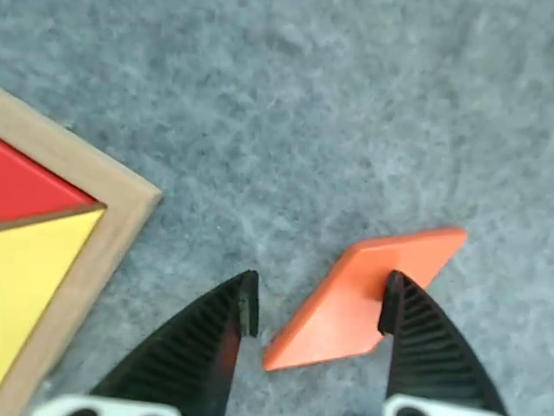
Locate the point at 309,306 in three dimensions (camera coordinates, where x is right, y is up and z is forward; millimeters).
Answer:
(10, -31, 125)

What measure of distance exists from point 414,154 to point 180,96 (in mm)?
71

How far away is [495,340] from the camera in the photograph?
5.19 inches

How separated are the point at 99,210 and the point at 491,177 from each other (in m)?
0.12

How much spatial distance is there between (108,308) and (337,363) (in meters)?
0.08

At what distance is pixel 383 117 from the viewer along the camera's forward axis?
0.12 metres

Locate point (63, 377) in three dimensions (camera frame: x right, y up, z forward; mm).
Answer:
(-70, -55, 133)

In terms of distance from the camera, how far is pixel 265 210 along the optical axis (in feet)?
0.41

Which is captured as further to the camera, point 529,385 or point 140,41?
point 529,385

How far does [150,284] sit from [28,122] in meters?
0.06

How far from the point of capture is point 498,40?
0.378ft

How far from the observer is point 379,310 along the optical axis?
0.414ft

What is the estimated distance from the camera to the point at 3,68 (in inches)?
4.55

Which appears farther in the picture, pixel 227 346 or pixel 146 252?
pixel 146 252

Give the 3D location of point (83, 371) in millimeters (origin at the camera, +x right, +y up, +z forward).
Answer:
(-63, -53, 133)

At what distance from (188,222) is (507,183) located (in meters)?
0.10

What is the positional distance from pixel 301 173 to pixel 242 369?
6.7cm

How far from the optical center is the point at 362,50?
116mm

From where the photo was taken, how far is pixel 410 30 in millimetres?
115

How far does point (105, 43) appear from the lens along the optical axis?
0.12 meters

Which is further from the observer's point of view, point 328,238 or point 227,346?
point 328,238
